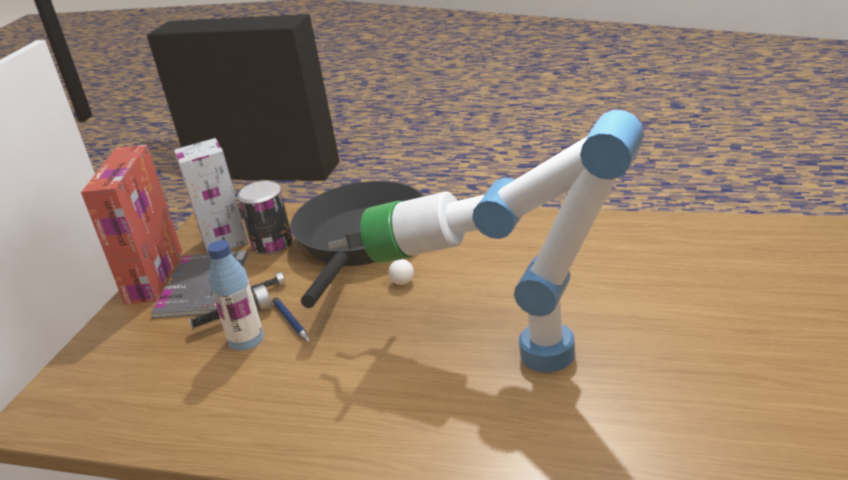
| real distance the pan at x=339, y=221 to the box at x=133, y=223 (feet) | 1.2 |
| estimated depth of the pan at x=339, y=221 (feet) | 5.1 |
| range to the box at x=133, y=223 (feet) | 4.4 |
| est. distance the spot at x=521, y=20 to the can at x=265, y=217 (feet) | 12.9 |
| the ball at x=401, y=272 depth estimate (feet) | 4.4 |
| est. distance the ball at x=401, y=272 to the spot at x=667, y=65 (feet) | 10.6 |
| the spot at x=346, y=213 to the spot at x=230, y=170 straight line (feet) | 7.4 |
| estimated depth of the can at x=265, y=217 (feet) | 4.7 |
